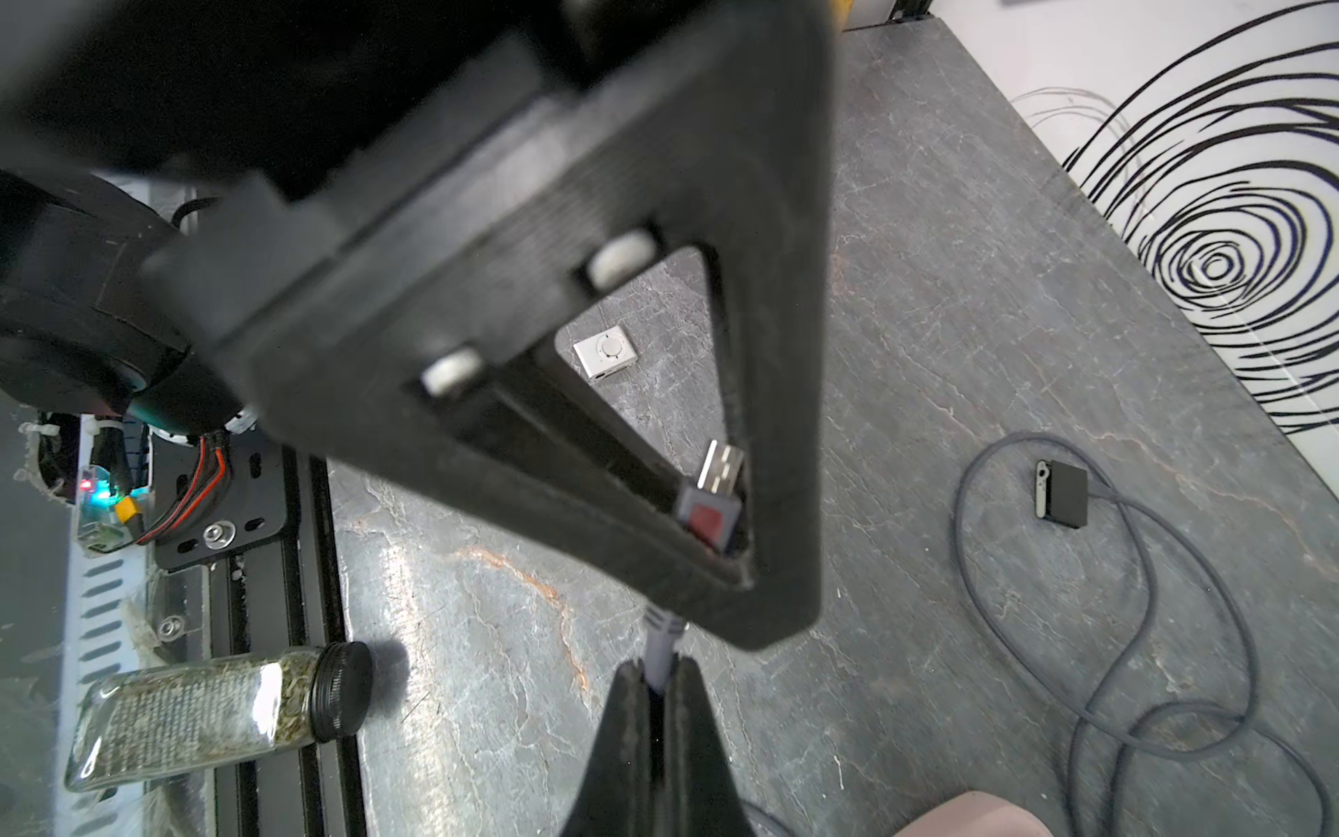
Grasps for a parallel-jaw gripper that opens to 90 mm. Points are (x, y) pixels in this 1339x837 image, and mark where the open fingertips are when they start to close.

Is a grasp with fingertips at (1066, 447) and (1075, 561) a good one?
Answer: Yes

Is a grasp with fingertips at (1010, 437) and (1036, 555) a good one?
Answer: No

